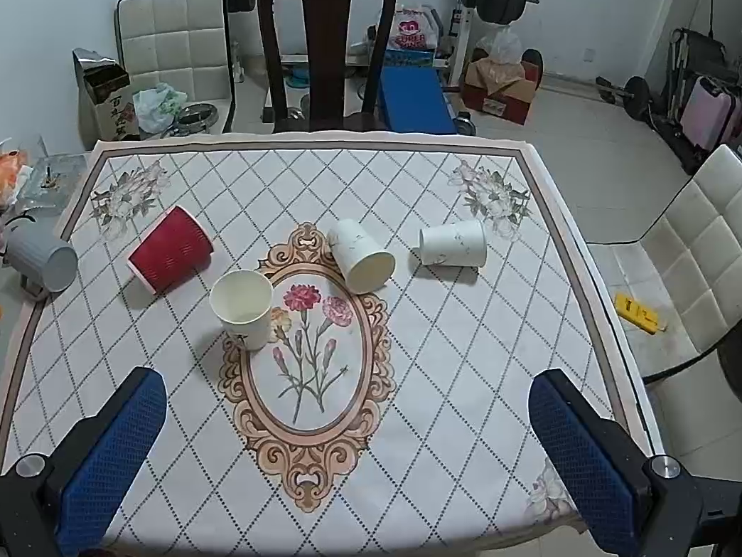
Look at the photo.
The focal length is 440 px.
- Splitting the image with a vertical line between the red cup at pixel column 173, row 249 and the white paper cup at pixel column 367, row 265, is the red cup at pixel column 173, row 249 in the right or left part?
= left
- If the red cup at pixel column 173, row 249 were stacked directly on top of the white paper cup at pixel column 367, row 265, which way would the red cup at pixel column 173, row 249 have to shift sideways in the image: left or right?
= right
